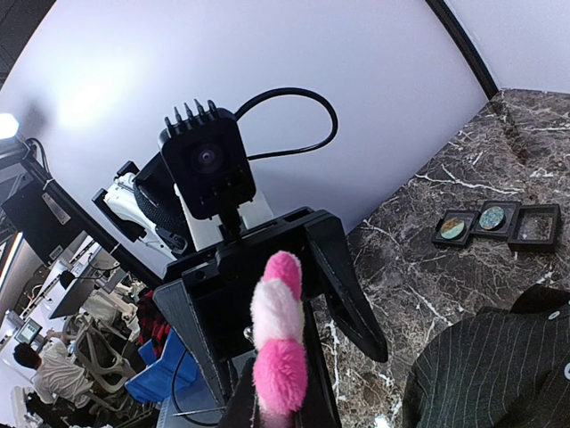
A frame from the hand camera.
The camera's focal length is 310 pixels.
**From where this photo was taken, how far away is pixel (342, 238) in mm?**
152 millimetres.

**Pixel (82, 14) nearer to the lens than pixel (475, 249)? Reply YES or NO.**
NO.

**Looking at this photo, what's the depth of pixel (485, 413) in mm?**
143 millimetres.

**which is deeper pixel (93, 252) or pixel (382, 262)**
Pixel (93, 252).

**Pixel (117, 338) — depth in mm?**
2498 millimetres.

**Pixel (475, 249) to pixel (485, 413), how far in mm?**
300 millimetres.

